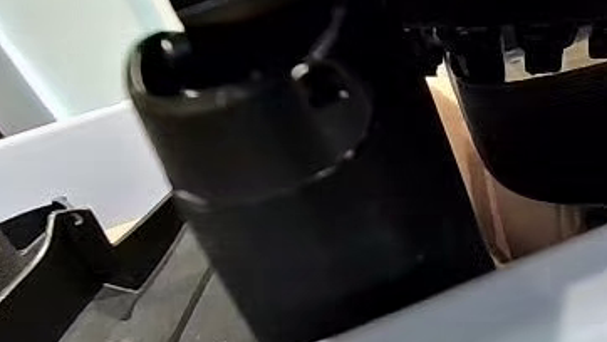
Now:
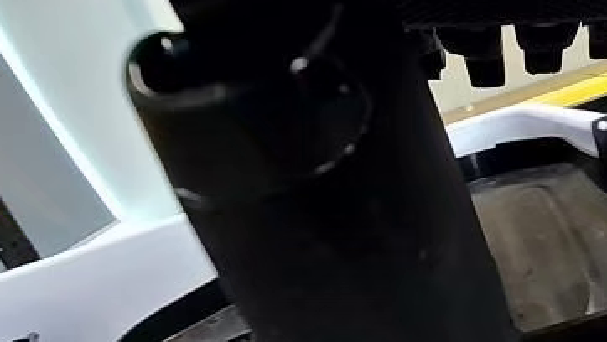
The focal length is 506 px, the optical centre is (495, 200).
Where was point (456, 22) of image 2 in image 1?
on the gripper
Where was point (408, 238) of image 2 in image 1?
on the gripper
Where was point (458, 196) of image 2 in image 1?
on the gripper
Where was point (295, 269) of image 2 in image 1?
on the gripper
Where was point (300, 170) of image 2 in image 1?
on the gripper
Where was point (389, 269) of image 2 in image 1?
on the gripper
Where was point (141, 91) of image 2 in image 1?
on the gripper
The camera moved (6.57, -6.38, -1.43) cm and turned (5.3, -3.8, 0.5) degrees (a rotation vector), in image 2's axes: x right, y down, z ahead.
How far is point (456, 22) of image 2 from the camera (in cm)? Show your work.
Same point in image 1: it moves with the camera, so can't triangulate
Estimated depth ≈ 7.3 cm
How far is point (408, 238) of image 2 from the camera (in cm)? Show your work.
Same point in image 1: it moves with the camera, so can't triangulate
Estimated depth ≈ 6.0 cm
